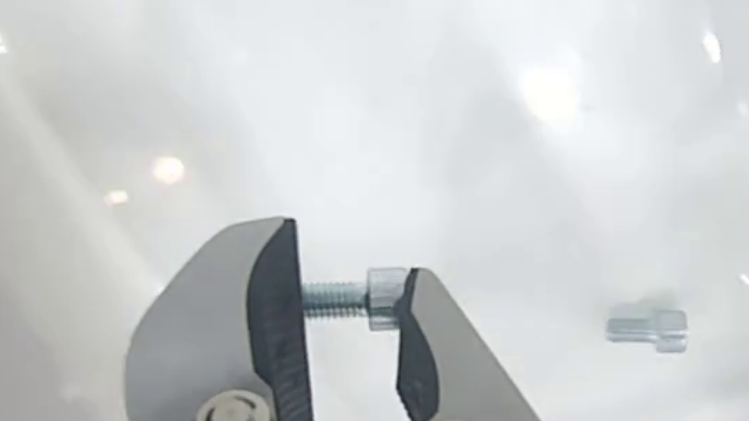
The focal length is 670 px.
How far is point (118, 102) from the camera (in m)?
0.17
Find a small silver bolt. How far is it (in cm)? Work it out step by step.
Location: (634, 322)
Edges: (607, 324), (687, 333)
Size in the image = √((687 − 607)² + (333 − 324)²) = 81 px
Real size ≈ 2.2 cm
Depth = focal length × real size ÷ size in the image = 670 × 2.2 ÷ 81 = 18.2 cm
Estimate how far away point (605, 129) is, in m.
0.16
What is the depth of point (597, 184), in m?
0.17
